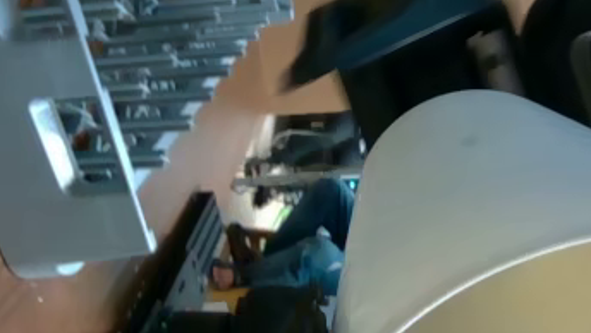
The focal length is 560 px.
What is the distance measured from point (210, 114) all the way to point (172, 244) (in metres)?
0.195

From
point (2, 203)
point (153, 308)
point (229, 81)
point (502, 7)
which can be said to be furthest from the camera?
point (229, 81)

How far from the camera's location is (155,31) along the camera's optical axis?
0.455 metres

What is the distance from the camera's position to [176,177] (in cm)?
62.7

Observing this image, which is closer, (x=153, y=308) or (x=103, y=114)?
(x=103, y=114)

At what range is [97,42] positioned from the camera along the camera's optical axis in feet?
1.477

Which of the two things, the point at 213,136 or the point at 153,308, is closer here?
the point at 153,308

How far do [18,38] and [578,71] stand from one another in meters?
0.264

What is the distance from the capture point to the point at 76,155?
1.096 ft

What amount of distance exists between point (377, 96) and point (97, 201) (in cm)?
20.4

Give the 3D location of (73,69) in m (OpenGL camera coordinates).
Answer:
(-0.115, 0.051, -0.294)

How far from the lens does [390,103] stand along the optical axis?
0.202m

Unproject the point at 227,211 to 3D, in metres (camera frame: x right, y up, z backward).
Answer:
(-0.091, -0.061, -0.778)

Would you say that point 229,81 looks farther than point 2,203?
Yes

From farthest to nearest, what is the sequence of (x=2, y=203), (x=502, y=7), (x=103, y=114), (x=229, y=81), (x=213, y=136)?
(x=229, y=81) → (x=213, y=136) → (x=2, y=203) → (x=103, y=114) → (x=502, y=7)

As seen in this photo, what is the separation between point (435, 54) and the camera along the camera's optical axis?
19.9 cm

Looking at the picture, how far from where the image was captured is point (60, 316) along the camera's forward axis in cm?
42.3

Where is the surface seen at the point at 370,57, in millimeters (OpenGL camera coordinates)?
(27, 39, -195)

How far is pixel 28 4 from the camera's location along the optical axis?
290 millimetres

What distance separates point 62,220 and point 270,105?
2.172 ft

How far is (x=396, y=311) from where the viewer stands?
0.065 meters

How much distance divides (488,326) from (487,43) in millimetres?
114

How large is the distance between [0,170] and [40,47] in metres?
0.087
